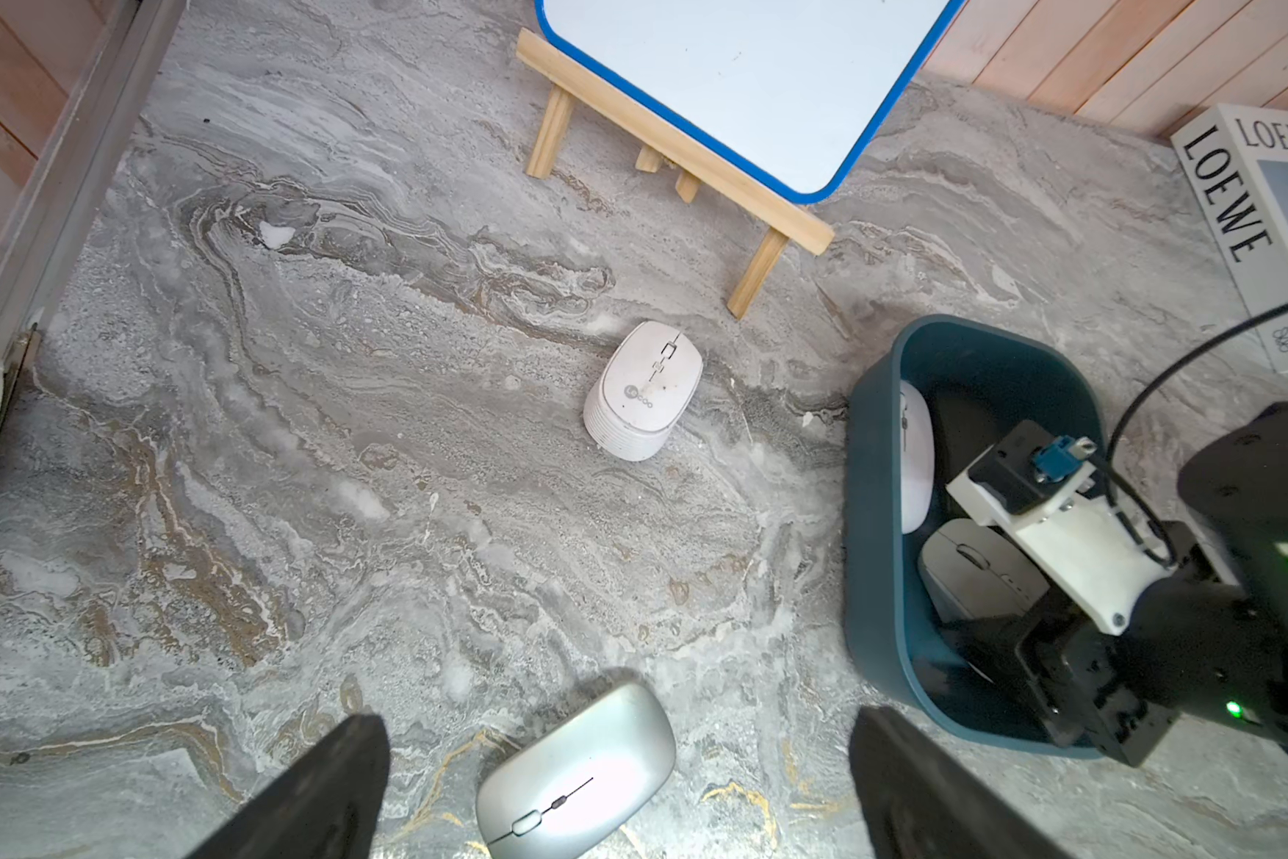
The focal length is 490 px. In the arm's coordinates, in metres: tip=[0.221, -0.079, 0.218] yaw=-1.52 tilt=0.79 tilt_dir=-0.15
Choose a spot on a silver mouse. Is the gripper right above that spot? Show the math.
Silver mouse: pixel (574, 774)
Where the gripper would land: (553, 645)
Gap right in the image ≈ 0.012 m
Gap up in the image ≈ -0.059 m
Image right, in the arm's axes = (cos(yaw), sin(yaw)) = (cos(-1.52), sin(-1.52)) = (0.051, -0.999)
Image up, in the arm's axes = (-sin(yaw), cos(yaw)) = (0.999, 0.051)
Move = gap right · image right + gap up · image up = 0.012 · (0.051, -0.999) + (-0.059) · (0.999, 0.051) = (-0.058, -0.015) m
New position = tip + move = (0.221, -0.079) + (-0.058, -0.015) = (0.163, -0.094) m
Length of the move = √((-0.058)² + (-0.015)²) = 0.060 m
Lined up (within 0.02 m)? 0.060 ≥ 0.02, so no
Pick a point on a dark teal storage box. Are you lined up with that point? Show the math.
Dark teal storage box: pixel (872, 530)
Where the gripper would land: (553, 645)
Gap right in the image ≈ 0.189 m
Gap up in the image ≈ 0.061 m
Image right, in the arm's axes = (cos(yaw), sin(yaw)) = (cos(-1.52), sin(-1.52)) = (0.051, -0.999)
Image up, in the arm's axes = (-sin(yaw), cos(yaw)) = (0.999, 0.051)
Move = gap right · image right + gap up · image up = 0.189 · (0.051, -0.999) + 0.061 · (0.999, 0.051) = (0.071, -0.186) m
New position = tip + move = (0.221, -0.079) + (0.071, -0.186) = (0.292, -0.265) m
Length of the move = √(0.071² + (-0.186)²) = 0.199 m
Lined up (within 0.02 m)? 0.199 ≥ 0.02, so no
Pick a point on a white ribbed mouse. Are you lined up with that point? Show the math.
White ribbed mouse: pixel (644, 389)
Where the gripper would land: (553, 645)
Gap right in the image ≈ 0.049 m
Gap up in the image ≈ 0.141 m
Image right, in the arm's axes = (cos(yaw), sin(yaw)) = (cos(-1.52), sin(-1.52)) = (0.051, -0.999)
Image up, in the arm's axes = (-sin(yaw), cos(yaw)) = (0.999, 0.051)
Move = gap right · image right + gap up · image up = 0.049 · (0.051, -0.999) + 0.141 · (0.999, 0.051) = (0.143, -0.042) m
New position = tip + move = (0.221, -0.079) + (0.143, -0.042) = (0.364, -0.121) m
Length of the move = √(0.143² + (-0.042)²) = 0.149 m
Lined up (within 0.02 m)? 0.149 ≥ 0.02, so no
